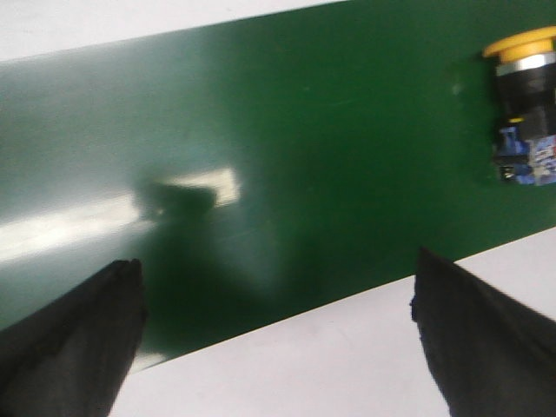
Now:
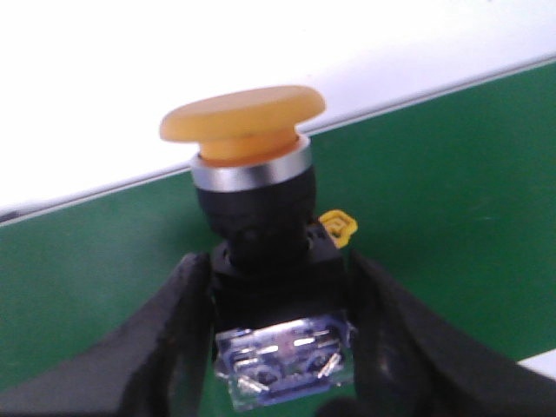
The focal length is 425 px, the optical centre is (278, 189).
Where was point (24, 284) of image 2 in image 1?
out of view
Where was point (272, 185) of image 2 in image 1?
moved
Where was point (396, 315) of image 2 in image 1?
on the gripper
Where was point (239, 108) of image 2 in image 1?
moved
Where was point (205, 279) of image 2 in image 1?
on the gripper
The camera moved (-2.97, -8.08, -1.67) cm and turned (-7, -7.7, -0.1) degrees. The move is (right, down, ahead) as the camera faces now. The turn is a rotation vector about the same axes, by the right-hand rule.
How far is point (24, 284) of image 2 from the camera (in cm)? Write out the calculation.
In image 1: out of view, so can't triangulate
Estimated depth: about 21.6 cm
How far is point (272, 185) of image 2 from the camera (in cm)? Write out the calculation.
In image 1: it moved, so can't triangulate
Estimated depth: about 9.9 cm
